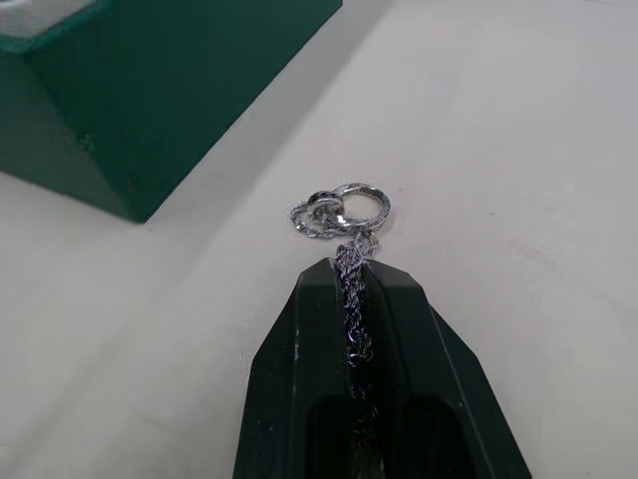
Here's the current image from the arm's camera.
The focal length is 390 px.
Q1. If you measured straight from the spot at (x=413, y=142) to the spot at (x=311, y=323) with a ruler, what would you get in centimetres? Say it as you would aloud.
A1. nine centimetres

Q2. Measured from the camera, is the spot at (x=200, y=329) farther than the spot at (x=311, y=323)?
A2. yep

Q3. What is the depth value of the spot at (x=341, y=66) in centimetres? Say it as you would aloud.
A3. eighteen centimetres

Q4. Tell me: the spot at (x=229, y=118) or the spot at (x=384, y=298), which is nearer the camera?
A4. the spot at (x=384, y=298)

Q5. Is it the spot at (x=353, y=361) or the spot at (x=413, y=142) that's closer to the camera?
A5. the spot at (x=353, y=361)

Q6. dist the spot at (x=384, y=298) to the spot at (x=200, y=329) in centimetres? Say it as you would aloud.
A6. five centimetres

